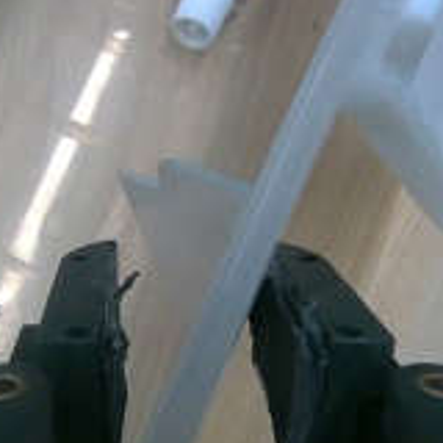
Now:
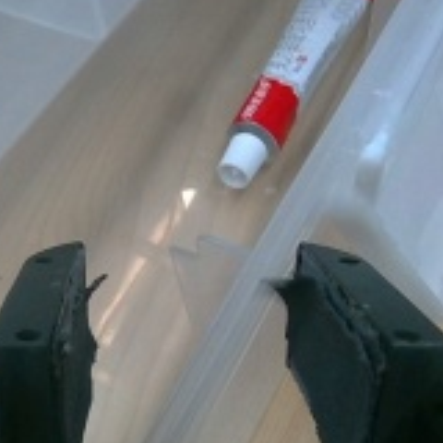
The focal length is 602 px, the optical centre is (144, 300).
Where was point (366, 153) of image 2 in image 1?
[411, 6]
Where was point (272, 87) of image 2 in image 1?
out of view
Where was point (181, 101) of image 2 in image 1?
out of view
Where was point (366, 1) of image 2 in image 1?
out of view
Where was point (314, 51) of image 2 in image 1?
out of view
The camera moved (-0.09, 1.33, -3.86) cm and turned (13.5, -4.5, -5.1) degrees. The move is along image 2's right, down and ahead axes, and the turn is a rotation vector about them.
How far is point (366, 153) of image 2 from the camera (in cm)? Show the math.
Same point in image 1: (411, 6)
Lens distortion: small
With the camera's turn undone = (411, 6) rotated by (-13.5, 4.5, 5.1) degrees = (465, 184)
Shift in x = 465 − 366 = 99 px
Pixels from centre = 465 − 144 = 321 px
Depth = (focal length × move right − pixels from centre × move ahead) / shift = (602 × (-0.09) − 321 × (-3.86)) / 99 = (-54.18 − (-1239.06)) / 99 = 1184.88 / 99 = 12.0 cm
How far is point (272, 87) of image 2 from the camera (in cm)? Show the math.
Same point in image 1: out of view, so can't triangulate
Depth ≈ 23.0 cm
